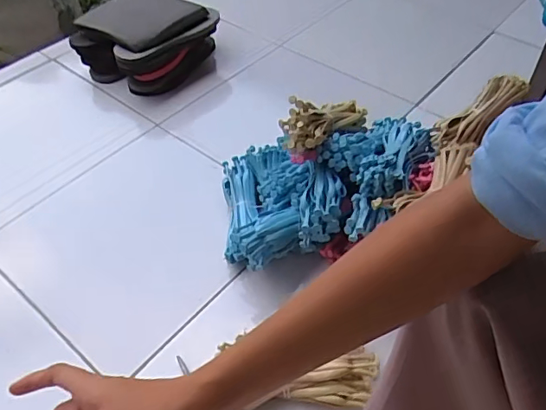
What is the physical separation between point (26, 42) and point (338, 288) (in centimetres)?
139.7

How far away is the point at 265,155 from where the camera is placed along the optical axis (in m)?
0.844

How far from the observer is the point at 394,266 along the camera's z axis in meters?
0.318

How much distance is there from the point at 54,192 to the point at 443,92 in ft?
2.666

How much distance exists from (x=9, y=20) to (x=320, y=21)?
0.815 meters

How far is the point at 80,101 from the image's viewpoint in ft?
3.800

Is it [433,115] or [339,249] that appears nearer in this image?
[339,249]

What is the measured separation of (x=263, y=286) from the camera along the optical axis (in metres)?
0.863

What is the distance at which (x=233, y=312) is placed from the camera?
33.88 inches

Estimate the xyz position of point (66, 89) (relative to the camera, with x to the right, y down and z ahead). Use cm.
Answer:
(-47.5, -26.7, 117.9)

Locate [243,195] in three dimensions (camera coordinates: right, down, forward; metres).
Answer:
(-0.048, -0.017, 0.843)

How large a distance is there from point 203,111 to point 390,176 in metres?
0.638

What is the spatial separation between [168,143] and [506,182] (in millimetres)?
820

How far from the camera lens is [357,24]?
134.6cm

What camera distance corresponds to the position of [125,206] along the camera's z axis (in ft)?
3.278

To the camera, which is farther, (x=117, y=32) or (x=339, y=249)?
(x=117, y=32)

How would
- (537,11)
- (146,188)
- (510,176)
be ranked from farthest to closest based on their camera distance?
(537,11), (146,188), (510,176)

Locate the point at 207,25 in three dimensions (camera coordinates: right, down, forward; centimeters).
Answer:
(-14.2, -38.9, 107.7)

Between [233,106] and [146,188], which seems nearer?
[146,188]

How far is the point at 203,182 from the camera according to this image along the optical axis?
40.13 inches

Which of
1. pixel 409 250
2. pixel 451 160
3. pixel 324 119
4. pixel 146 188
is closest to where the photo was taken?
pixel 409 250

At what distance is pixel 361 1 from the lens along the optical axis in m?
1.314

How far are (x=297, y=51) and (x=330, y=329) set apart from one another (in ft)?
3.318
